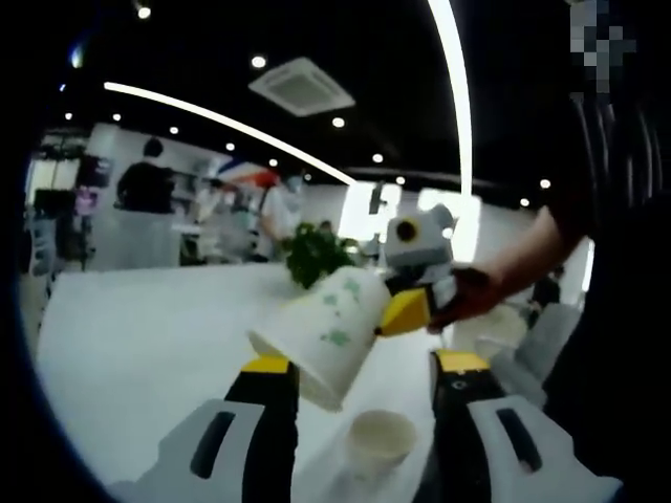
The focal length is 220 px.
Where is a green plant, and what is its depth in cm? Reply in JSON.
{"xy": [316, 254], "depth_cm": 80.7}
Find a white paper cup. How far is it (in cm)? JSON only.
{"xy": [383, 435], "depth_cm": 18.7}
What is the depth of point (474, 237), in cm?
460.9
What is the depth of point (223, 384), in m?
0.306
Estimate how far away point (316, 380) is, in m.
0.094
